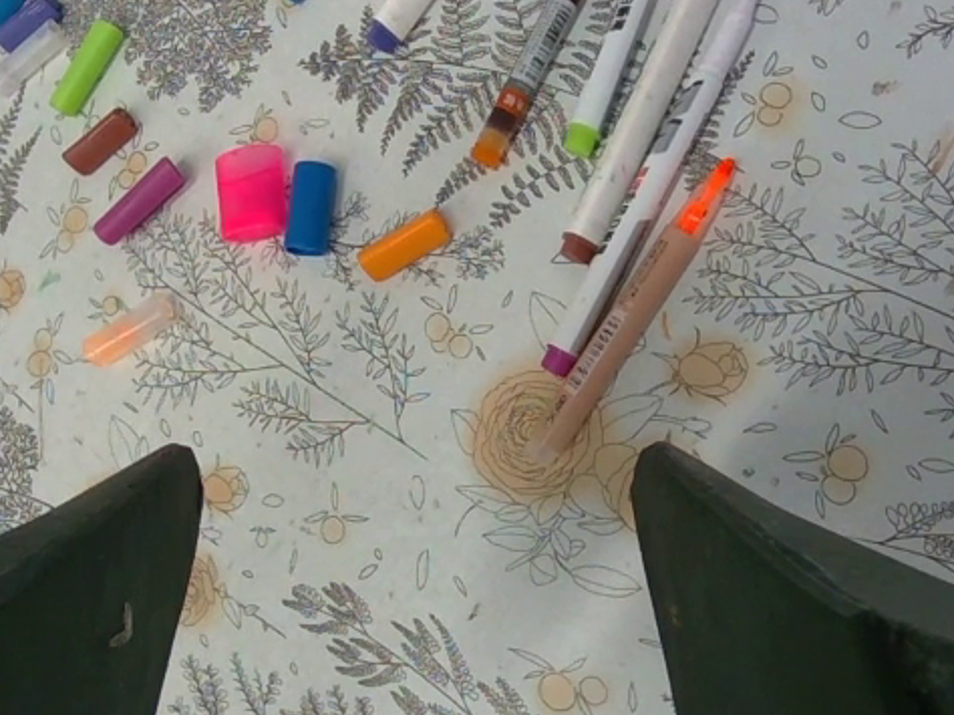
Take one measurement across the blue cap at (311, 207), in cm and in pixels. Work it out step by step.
True span ≈ 3.2 cm
Opposite edges: (306, 254), (317, 162)
Span in the image = √((317 − 306)² + (254 − 162)²) = 93 px
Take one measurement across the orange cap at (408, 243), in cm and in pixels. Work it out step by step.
True span ≈ 3.2 cm
Opposite edges: (365, 269), (447, 221)
Span in the image = √((447 − 365)² + (269 − 221)²) = 95 px
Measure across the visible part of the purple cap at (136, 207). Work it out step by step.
True span ≈ 4.2 cm
Opposite edges: (102, 241), (178, 166)
Span in the image = √((178 − 102)² + (241 − 166)²) = 107 px
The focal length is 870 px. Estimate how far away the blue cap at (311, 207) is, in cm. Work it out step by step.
Distance = focal length × true span ÷ span in the image = 870 × 3.2 ÷ 93 = 29.9 cm
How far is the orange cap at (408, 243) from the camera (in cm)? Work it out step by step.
Distance = focal length × true span ÷ span in the image = 870 × 3.2 ÷ 95 = 29.3 cm
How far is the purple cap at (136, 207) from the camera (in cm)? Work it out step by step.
Distance = focal length × true span ÷ span in the image = 870 × 4.2 ÷ 107 = 34.1 cm
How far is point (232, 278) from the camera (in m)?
0.32
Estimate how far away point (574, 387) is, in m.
0.26
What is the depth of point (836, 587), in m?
0.09
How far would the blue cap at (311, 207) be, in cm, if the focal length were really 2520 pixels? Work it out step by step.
Distance = focal length × true span ÷ span in the image = 2520 × 3.2 ÷ 93 = 86.7 cm
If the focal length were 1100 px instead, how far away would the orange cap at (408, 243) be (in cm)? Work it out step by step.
Distance = focal length × true span ÷ span in the image = 1100 × 3.2 ÷ 95 = 37.1 cm
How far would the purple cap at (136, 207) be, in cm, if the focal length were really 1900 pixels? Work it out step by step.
Distance = focal length × true span ÷ span in the image = 1900 × 4.2 ÷ 107 = 74.6 cm
